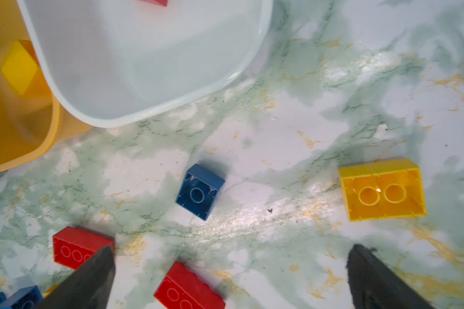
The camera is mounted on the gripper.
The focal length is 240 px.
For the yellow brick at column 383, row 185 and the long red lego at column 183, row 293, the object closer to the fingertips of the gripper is the yellow brick.
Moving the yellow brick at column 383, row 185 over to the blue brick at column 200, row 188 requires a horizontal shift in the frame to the left.
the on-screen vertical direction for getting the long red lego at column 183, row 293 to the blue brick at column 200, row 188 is up
